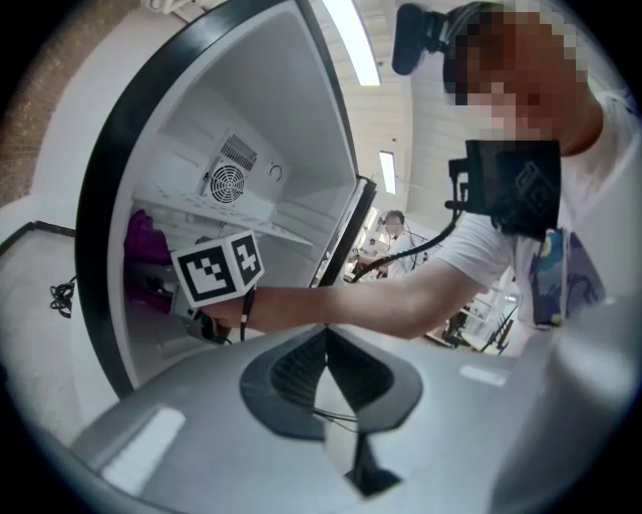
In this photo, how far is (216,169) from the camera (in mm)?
242

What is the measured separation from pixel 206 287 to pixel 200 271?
0.017 m

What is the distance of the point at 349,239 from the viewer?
15.46 inches

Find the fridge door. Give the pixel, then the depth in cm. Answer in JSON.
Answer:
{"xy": [342, 235], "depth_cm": 39.0}

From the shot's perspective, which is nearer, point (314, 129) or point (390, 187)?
point (314, 129)

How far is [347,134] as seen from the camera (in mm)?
214

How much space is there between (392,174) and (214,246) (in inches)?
99.92

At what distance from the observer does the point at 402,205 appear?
3.262 metres

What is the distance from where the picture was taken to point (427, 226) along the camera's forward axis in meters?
3.484

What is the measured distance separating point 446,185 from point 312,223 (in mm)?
2792

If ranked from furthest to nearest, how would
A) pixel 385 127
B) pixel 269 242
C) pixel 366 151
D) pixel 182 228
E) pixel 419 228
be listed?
1. pixel 419 228
2. pixel 366 151
3. pixel 385 127
4. pixel 269 242
5. pixel 182 228

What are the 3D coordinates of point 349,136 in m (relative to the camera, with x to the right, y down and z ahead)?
(0.051, -0.205, 0.222)

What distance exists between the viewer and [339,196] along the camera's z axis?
0.374 metres

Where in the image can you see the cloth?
(144,246)

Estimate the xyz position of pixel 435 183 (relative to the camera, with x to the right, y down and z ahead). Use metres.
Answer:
(1.940, -1.199, 2.054)

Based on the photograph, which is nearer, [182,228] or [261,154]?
[182,228]

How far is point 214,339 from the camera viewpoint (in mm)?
171

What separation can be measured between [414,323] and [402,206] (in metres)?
3.855

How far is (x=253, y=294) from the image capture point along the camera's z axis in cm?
17.6
